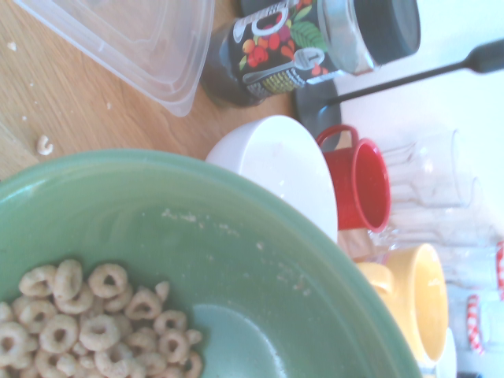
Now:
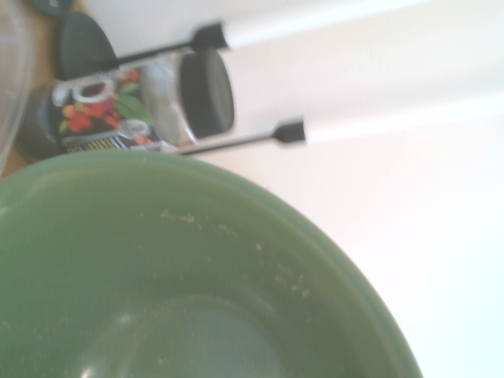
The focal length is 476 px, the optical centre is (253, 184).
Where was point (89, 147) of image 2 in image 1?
[266, 82]
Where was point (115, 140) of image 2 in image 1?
[291, 73]
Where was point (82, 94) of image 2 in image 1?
[260, 27]
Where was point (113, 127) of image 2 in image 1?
[290, 59]
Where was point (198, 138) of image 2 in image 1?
[378, 65]
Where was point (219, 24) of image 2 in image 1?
out of view
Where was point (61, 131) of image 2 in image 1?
[241, 68]
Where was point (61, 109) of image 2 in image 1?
[241, 45]
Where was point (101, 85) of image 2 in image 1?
[278, 15]
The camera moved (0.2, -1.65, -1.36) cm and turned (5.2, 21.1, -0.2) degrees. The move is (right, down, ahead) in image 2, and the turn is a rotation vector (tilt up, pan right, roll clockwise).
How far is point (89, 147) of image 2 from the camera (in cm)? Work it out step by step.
In image 1: (266, 82)
Lens distortion: small
Without the rotation = (266, 82) rotated by (-5.2, -21.1, 0.2) degrees = (86, 122)
Shift in y = 122 - 147 = -25 px
Pixels from centre = 122 - 184 = -62 px
Depth = (focal length × move down - pixels from centre × move ahead) / shift = (476 × (-1.65) - (-62) × (-1.36)) / (-25) = (-785.4 - 84.32) / (-25) = -869.72 / (-25) = 34.8 cm
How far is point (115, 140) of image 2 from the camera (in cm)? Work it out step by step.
In image 1: (291, 73)
Lens distortion: small
Without the rotation = (291, 73) rotated by (-5.2, -21.1, 0.2) degrees = (113, 115)
Shift in y = 115 - 140 = -25 px
Pixels from centre = 115 - 184 = -69 px
Depth = (focal length × move down - pixels from centre × move ahead) / shift = (476 × (-1.65) - (-69) × (-1.36)) / (-25) = (-785.4 - 93.84) / (-25) = -879.24 / (-25) = 35.2 cm
